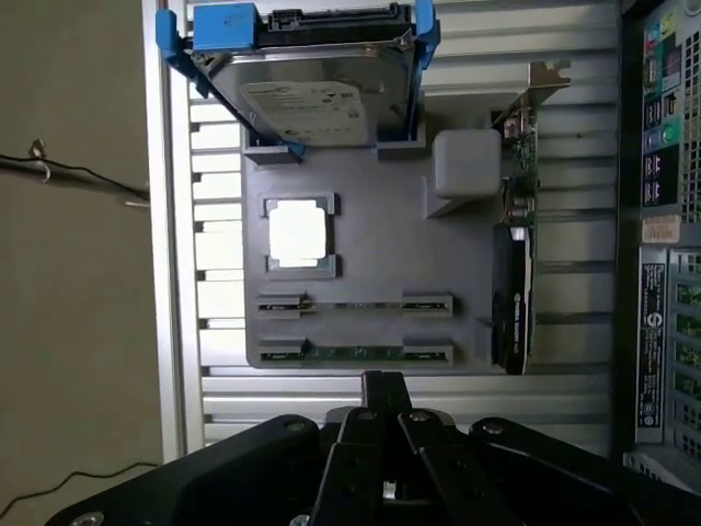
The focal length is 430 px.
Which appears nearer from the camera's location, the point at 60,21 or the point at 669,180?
the point at 669,180

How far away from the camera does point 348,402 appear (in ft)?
1.136

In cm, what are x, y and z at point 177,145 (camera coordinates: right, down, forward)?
(-14.0, -10.0, 35.1)

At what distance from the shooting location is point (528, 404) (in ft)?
1.106

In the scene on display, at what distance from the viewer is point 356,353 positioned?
0.324 meters

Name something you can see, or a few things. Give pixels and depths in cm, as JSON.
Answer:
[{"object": "thin dark-green ram", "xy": [357, 353], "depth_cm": 32.4}]

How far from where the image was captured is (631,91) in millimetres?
300

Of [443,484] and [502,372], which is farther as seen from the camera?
[502,372]

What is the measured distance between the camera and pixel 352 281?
0.335m

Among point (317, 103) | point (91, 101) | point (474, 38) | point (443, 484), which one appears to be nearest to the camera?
point (443, 484)

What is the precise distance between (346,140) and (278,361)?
0.548 feet

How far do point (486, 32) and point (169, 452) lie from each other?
0.423 meters

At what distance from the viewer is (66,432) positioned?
1.329m

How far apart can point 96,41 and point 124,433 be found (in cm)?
117.9

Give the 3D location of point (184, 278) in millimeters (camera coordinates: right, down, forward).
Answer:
(-136, 9, 354)

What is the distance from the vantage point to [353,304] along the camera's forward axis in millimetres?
332

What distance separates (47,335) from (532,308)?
1.497m

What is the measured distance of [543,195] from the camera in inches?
13.01
